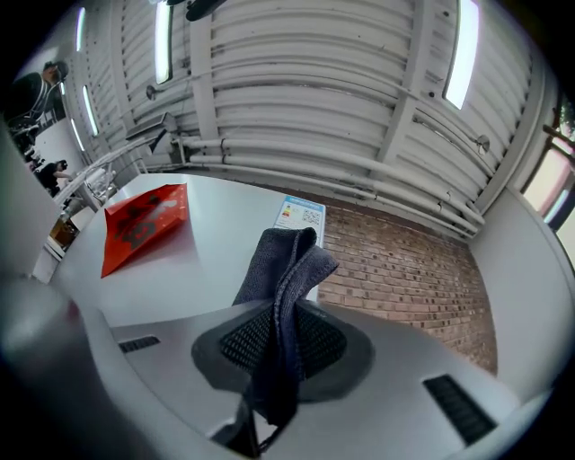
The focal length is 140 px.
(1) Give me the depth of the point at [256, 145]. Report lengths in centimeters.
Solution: 104.8 cm
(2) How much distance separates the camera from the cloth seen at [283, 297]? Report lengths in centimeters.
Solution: 9.9 cm
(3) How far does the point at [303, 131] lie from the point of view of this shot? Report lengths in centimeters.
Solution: 120.9 cm
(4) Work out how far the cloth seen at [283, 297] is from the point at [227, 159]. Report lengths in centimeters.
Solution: 146.0 cm
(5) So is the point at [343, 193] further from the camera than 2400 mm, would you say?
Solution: no
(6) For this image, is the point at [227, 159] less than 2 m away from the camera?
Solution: yes
